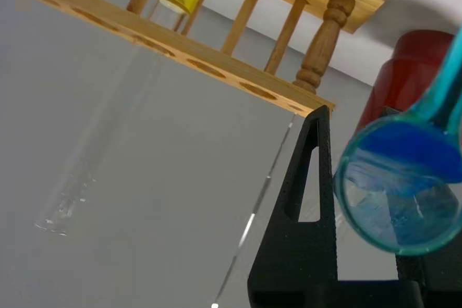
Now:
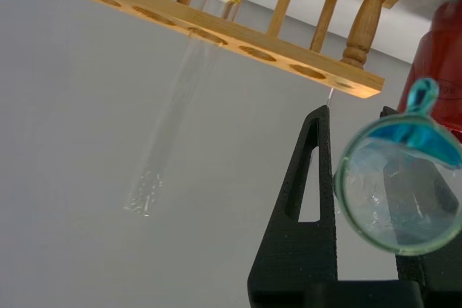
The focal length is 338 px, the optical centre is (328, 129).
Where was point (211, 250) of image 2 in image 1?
[155, 269]
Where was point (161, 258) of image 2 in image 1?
[98, 277]
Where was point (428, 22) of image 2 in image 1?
[391, 50]
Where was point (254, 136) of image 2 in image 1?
[212, 151]
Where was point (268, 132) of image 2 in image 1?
[227, 148]
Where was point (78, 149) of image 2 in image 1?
[14, 153]
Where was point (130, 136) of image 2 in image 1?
[76, 142]
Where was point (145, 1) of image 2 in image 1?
[85, 3]
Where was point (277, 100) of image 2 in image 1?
[239, 116]
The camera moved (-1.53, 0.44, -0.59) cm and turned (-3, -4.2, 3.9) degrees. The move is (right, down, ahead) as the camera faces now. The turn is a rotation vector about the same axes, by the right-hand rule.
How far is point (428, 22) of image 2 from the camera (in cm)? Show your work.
In image 1: (391, 50)
Lens distortion: small
Without the rotation = (391, 50) rotated by (3, 4.2, -3.9) degrees = (412, 25)
Parallax in x = 412 - 428 = -16 px
Pixels from centre = 412 - 328 = 84 px
Depth = (focal length × move right - pixels from centre × move ahead) / parallax = (338 × (-1.53) - 84 × (-0.59)) / (-16) = (-517.14 - (-49.56)) / (-16) = -467.58 / (-16) = 29.2 cm
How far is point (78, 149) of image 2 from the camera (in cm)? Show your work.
In image 1: (14, 153)
Lens distortion: too large to triangulate
Depth ≈ 35.7 cm
